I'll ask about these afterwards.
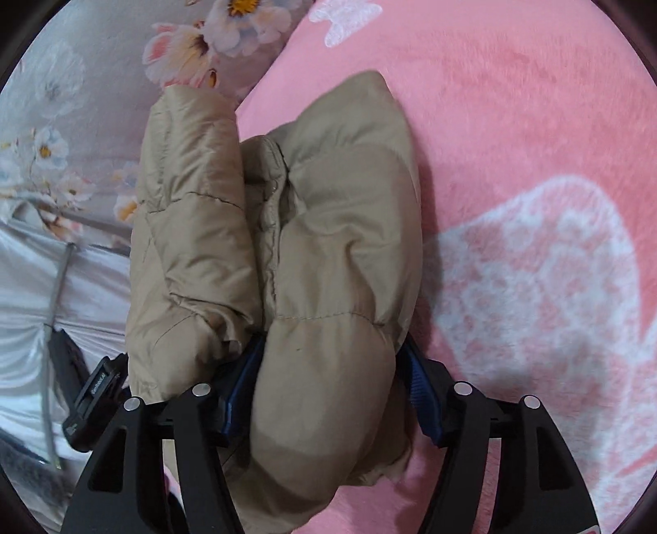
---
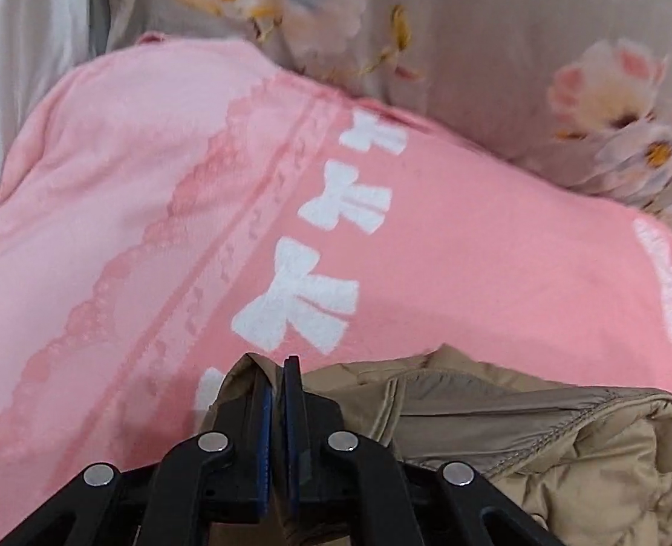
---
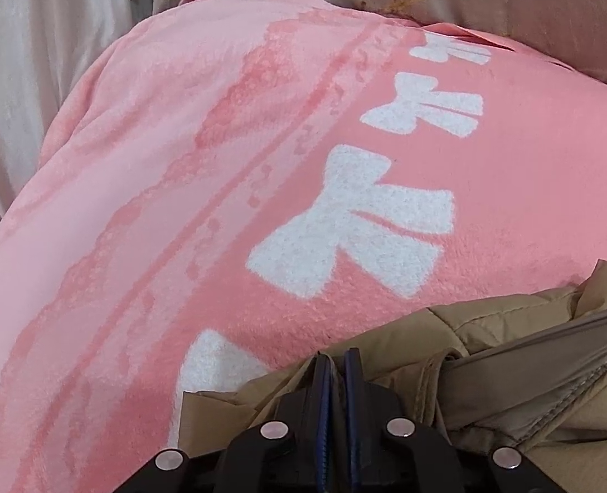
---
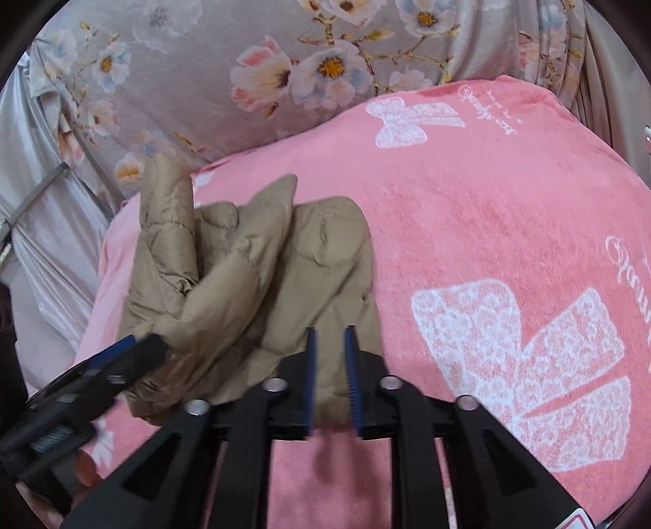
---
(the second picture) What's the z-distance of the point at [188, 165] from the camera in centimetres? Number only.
36.2
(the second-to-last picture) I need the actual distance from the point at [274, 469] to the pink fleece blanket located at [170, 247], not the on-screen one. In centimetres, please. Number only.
15.5
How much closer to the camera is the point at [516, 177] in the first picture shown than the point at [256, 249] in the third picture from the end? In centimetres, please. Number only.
25.4
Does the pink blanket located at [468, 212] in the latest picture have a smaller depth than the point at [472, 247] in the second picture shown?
yes
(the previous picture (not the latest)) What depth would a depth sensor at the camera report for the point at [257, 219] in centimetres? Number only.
19.3
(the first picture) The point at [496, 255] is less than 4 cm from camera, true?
no
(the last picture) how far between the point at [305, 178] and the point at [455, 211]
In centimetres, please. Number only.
28.8
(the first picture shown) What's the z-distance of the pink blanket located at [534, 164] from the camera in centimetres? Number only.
8.1
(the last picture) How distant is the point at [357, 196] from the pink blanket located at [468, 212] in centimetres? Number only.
16.5
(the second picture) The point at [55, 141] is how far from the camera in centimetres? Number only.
33.1
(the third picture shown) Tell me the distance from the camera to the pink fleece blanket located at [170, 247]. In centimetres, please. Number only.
19.2
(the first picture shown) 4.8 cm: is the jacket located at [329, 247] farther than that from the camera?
yes
